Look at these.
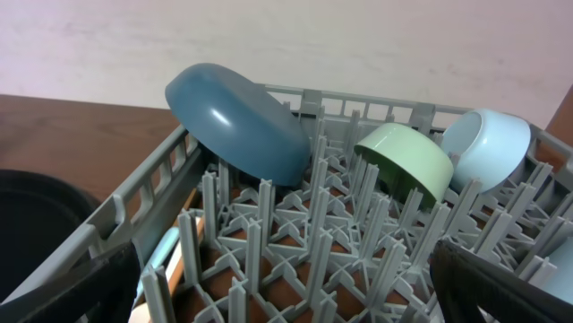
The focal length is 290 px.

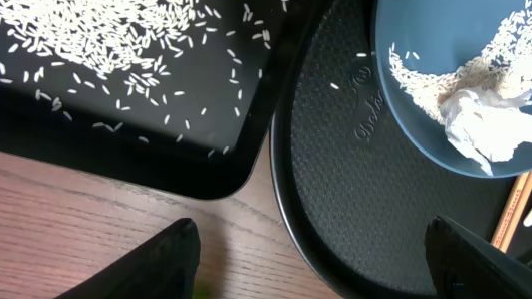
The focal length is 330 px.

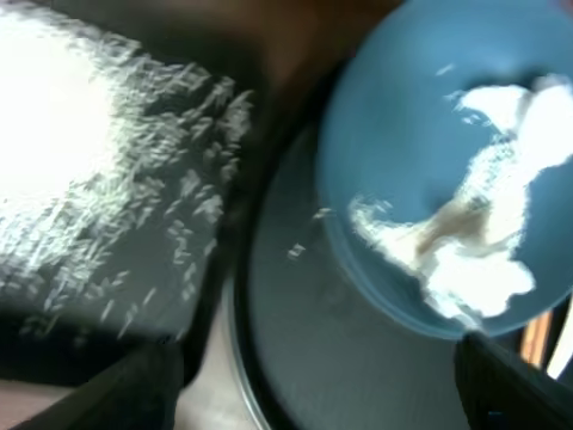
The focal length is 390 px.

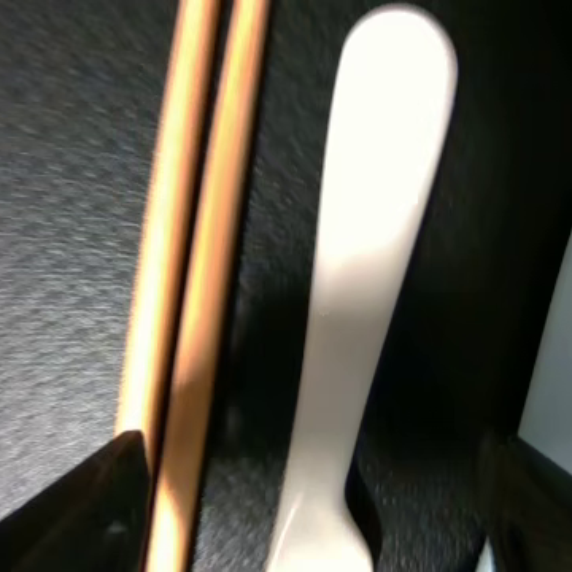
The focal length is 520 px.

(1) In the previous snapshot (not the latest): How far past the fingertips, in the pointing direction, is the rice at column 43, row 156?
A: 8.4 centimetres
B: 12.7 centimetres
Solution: B
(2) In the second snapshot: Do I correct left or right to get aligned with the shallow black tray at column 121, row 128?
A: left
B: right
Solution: A
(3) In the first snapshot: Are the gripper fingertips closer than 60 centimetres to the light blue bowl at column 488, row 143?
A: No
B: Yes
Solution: B
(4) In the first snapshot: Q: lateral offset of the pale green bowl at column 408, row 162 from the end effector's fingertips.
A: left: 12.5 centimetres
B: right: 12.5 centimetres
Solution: B
